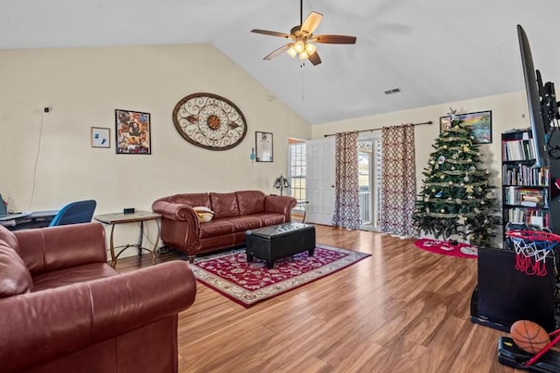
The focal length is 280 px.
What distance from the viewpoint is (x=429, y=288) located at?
9.34 ft

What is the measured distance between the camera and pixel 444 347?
1886mm

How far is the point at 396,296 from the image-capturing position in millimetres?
2654

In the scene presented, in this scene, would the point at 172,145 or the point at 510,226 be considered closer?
the point at 510,226

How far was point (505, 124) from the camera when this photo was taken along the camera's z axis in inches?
168

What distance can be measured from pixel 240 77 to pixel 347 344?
4838mm

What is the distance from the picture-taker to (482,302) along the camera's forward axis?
2.21 metres

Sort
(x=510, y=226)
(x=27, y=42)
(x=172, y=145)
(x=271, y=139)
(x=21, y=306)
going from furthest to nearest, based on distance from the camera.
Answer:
(x=271, y=139) → (x=172, y=145) → (x=510, y=226) → (x=27, y=42) → (x=21, y=306)

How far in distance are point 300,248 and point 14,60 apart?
13.2 ft

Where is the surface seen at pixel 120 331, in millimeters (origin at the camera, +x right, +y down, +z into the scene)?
(-636, 580, 1097)

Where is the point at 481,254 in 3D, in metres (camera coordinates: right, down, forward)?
(1.57, 0.53, 2.19)

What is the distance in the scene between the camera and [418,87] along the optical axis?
182 inches

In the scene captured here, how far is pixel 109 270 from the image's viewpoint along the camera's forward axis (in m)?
2.01

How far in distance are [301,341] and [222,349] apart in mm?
541

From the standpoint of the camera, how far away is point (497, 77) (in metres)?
3.95

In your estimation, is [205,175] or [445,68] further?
[205,175]

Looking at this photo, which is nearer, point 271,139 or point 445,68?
point 445,68

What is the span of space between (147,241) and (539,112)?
14.6 ft

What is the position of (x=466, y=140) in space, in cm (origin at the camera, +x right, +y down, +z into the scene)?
(280, -69, 421)

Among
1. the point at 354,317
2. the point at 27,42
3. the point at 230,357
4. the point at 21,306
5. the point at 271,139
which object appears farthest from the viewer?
the point at 271,139

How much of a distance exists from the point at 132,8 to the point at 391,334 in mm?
3902

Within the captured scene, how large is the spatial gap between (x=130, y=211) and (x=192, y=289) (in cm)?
310

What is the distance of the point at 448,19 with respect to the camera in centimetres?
327
